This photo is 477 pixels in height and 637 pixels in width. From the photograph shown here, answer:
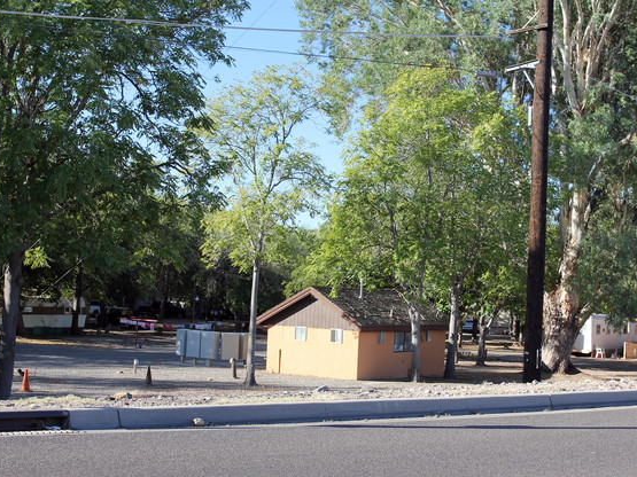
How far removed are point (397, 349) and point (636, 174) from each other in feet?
42.3

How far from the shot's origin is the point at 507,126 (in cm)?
2731

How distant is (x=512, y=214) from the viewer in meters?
26.6

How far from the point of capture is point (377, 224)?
28.8 m

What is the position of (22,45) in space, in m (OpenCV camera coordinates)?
(-6.26, -4.09, 14.76)

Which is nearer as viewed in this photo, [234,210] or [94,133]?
[94,133]

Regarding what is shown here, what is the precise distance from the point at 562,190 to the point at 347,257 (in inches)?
399

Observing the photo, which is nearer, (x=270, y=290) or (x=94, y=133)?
(x=94, y=133)

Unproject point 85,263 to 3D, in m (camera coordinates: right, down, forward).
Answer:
(-5.01, 0.53, 15.01)

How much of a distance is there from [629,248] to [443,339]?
36.7 feet

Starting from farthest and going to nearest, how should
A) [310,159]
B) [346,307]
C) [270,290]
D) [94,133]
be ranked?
[270,290]
[346,307]
[310,159]
[94,133]

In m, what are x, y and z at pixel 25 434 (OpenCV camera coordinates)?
(-3.29, 2.20, 7.85)

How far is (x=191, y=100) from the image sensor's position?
15.4m

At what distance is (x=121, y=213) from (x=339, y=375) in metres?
17.1

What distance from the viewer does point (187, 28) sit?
16544 millimetres

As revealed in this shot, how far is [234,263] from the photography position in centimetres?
2662

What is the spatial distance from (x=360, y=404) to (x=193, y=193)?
7802 mm

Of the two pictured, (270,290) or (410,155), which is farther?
(270,290)

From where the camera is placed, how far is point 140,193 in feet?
49.8

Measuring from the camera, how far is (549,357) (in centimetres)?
3492

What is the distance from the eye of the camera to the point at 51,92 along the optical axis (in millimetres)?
14234

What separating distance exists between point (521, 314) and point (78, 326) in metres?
33.6

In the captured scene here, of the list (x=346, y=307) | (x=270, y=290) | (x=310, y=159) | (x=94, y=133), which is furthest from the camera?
(x=270, y=290)
